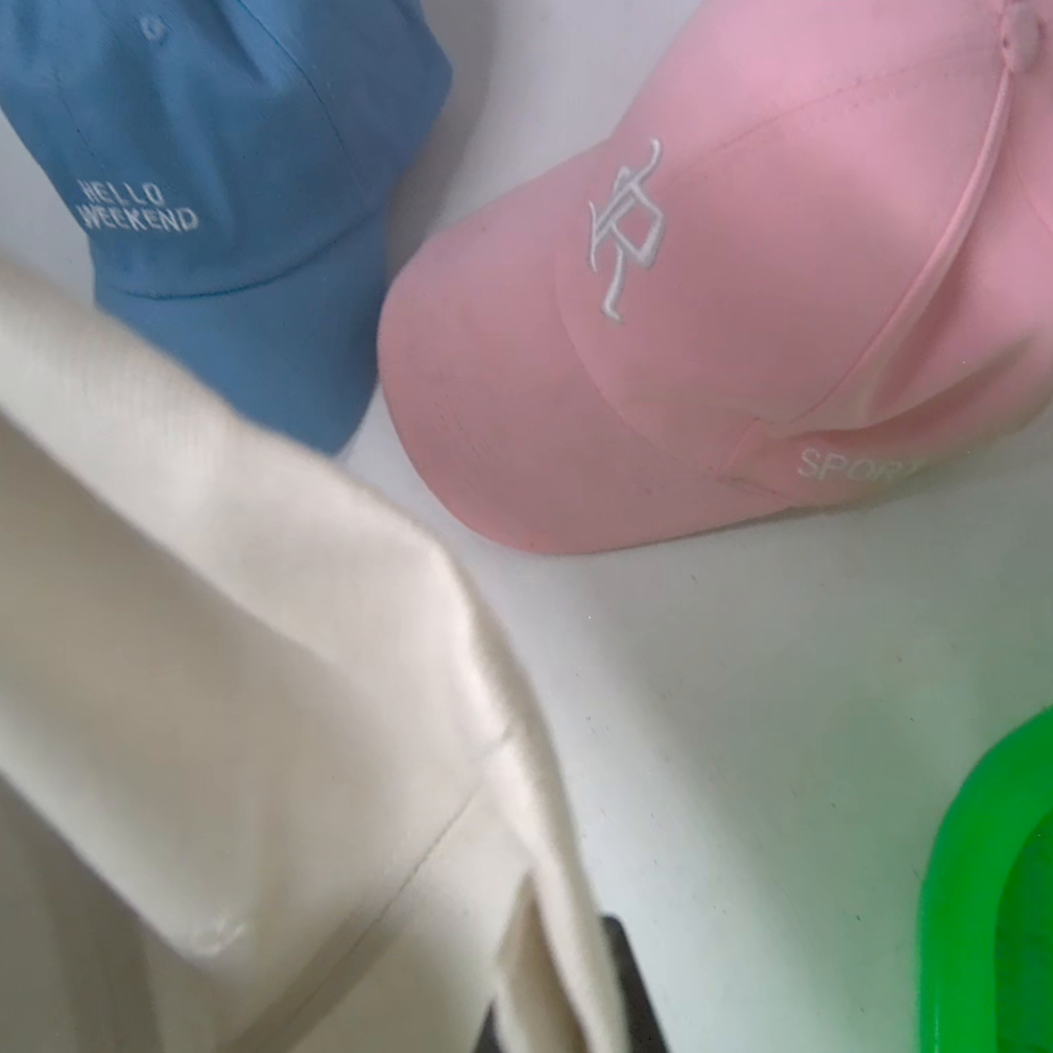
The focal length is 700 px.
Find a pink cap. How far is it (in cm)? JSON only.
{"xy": [782, 298], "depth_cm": 20.9}
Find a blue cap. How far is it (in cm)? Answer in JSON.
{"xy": [218, 76], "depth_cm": 24.6}
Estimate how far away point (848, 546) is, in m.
0.278
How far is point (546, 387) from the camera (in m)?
0.268
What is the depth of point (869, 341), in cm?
20.9
